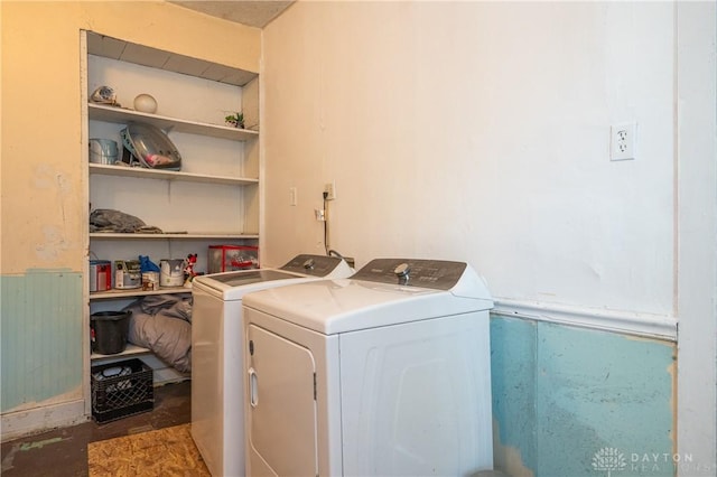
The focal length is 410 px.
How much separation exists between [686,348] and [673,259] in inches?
9.2

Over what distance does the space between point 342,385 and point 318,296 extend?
1.18 feet

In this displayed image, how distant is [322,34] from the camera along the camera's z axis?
250cm

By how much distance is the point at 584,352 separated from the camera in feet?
4.18

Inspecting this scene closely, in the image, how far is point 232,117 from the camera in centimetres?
332

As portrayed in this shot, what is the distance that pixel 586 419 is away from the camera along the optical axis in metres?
1.27

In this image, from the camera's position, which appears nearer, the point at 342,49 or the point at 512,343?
the point at 512,343

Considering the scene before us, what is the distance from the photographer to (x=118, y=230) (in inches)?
108

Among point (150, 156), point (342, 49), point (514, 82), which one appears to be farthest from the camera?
point (150, 156)

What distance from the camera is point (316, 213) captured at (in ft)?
8.33

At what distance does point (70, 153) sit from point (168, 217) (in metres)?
0.83

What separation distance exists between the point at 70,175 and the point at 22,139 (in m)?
0.29

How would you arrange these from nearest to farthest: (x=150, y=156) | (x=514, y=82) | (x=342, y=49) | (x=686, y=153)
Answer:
(x=686, y=153)
(x=514, y=82)
(x=342, y=49)
(x=150, y=156)

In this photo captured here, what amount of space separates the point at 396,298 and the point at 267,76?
8.36 ft

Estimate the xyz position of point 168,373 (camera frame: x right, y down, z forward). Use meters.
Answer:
(-1.42, 1.01, 3.06)

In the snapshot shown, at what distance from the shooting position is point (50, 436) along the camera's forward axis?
232 centimetres

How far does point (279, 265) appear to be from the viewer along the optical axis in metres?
2.98

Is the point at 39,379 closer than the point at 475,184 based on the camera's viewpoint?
No

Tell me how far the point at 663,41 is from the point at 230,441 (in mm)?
2034

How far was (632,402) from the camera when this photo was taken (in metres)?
1.17

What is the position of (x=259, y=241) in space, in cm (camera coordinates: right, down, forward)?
(-79, 2, 327)

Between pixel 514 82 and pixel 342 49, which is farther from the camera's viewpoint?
pixel 342 49

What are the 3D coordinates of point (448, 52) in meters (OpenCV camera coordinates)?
(0.37, -0.77, 1.69)
